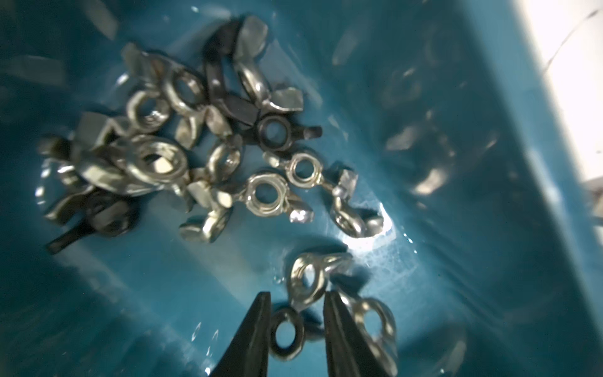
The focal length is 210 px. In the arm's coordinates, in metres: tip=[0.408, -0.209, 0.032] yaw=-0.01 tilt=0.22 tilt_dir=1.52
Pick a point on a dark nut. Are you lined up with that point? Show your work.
Dark nut: pixel (287, 352)
Where the gripper would land: (297, 283)
Gap right in the image ≈ -0.006 m
Gap up in the image ≈ -0.030 m
Image right, in the arm's axes = (cos(yaw), sin(yaw)) = (cos(-0.01), sin(-0.01)) = (1.000, -0.010)
Image up, in the arm's axes = (-sin(yaw), cos(yaw)) = (0.010, 1.000)
Move = gap right × image right + gap up × image up = -0.006 × (1.000, -0.010) + (-0.030) × (0.010, 1.000) = (-0.006, -0.030) m
Target = tip + move = (0.408, -0.209) + (-0.006, -0.030) = (0.402, -0.239) m
Length of the move = √((-0.006)² + (-0.030)²) = 0.031 m
Lined up (within 0.02 m)? 0.031 ≥ 0.02, so no
